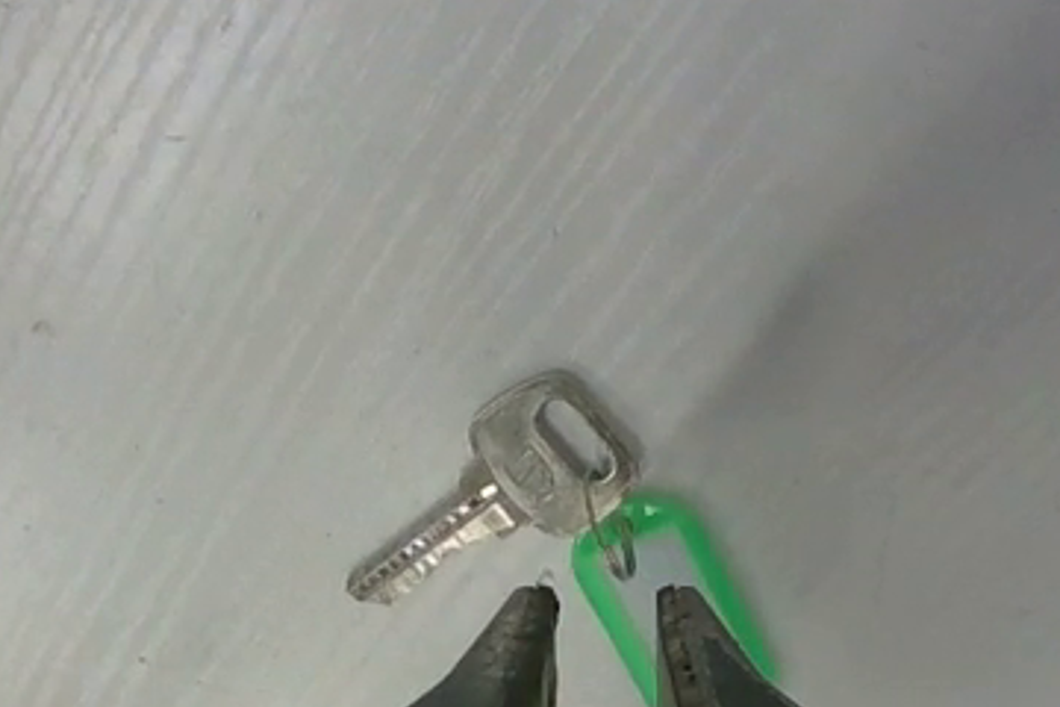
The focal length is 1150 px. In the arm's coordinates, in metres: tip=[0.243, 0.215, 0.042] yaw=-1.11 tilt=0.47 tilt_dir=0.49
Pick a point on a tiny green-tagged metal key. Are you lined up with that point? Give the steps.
Tiny green-tagged metal key: at (663, 534)
Spot straight below the gripper: (611, 498)
Offset right in the image ≈ 0.008 m
Offset up in the image ≈ -0.006 m
Image right, in the arm's axes = (cos(yaw), sin(yaw)) = (cos(-1.11), sin(-1.11)) = (0.445, -0.896)
Image up, in the arm's axes = (-sin(yaw), cos(yaw)) = (0.896, 0.445)
Move = offset right · image right + offset up · image up = 0.008 · (0.445, -0.896) + (-0.006) · (0.896, 0.445) = (-0.002, -0.010) m
Goal = tip + move = (0.243, 0.215) + (-0.002, -0.010) = (0.241, 0.205) m
Distance to move = √((-0.002)² + (-0.010)²) = 0.010 m
Lined up (within 0.02 m)? 0.010 < 0.02, so yes
